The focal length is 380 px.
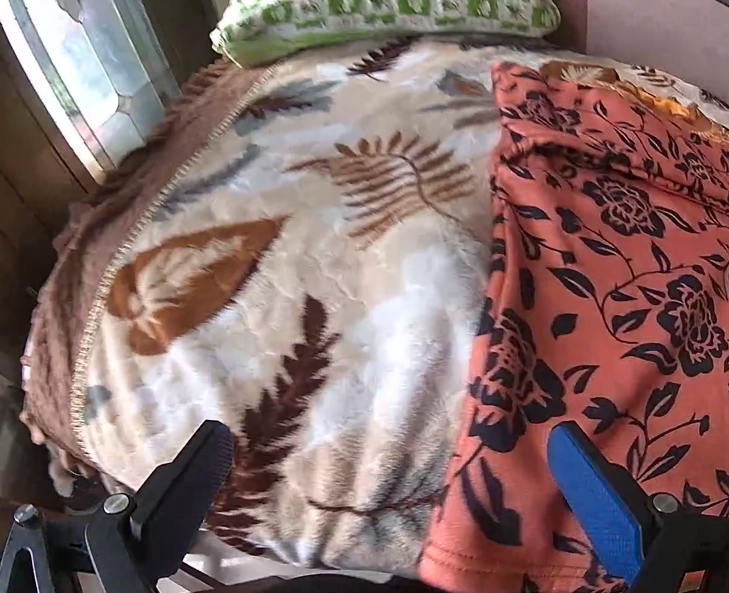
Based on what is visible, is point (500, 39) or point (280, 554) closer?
point (280, 554)

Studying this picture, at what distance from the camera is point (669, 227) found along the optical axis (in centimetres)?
22.7

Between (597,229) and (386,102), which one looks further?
(386,102)

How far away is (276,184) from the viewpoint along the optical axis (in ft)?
1.000

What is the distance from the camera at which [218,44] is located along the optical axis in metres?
0.476

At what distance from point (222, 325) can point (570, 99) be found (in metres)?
0.396

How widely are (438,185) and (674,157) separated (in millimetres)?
256

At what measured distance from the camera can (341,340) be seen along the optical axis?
0.211 meters

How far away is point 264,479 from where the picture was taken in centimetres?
18.1

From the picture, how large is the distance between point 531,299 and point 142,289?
0.890 feet

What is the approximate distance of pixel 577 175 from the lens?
26.4 cm

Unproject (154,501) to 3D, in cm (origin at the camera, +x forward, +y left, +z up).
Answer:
(6.5, 4.8, -4.5)

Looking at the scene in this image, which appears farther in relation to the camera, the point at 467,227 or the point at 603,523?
the point at 467,227

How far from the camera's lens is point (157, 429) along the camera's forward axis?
20.4 cm

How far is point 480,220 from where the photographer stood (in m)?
0.230

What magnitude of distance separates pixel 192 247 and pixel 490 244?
21.8 cm

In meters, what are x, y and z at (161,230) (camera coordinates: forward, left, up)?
(0.293, 0.180, 0.060)
